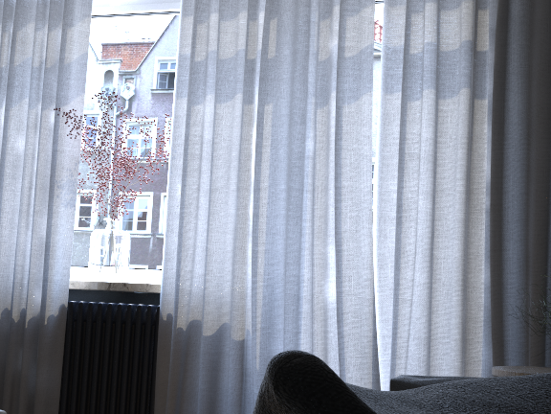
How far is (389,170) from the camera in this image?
10.8 ft

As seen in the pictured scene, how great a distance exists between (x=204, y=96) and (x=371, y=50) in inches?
28.3

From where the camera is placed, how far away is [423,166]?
3.28 meters

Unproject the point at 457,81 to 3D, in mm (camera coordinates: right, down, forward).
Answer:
(701, -480, 3260)

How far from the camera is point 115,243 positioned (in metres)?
3.81

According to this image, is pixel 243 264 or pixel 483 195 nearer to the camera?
pixel 483 195

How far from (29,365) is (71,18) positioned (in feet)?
4.99

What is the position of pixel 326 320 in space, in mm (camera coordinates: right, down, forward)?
(199, 439, 3268)

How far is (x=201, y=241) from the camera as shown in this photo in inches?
138

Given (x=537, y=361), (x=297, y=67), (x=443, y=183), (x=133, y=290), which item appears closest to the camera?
(x=537, y=361)

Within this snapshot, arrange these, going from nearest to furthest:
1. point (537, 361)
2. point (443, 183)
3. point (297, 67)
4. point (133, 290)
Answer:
point (537, 361) < point (443, 183) < point (297, 67) < point (133, 290)

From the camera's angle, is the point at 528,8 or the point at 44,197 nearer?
the point at 528,8

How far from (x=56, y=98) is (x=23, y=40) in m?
0.35

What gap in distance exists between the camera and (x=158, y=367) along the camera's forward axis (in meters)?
3.50

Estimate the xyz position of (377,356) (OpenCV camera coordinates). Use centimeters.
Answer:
(39, 57, 321)

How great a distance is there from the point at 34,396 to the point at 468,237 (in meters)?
1.92

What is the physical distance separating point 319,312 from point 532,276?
0.81 meters

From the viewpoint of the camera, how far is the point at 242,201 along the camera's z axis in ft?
11.2

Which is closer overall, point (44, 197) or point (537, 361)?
point (537, 361)

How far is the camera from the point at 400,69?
3353mm

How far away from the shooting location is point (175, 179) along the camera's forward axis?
3.57 meters

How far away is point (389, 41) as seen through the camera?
3378mm

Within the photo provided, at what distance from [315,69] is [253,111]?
0.30 meters
